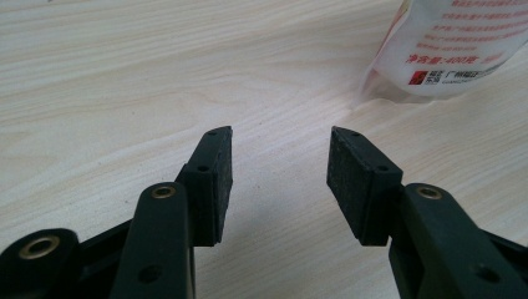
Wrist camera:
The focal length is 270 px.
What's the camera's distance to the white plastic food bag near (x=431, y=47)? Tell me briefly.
Estimated at 5.1 inches.
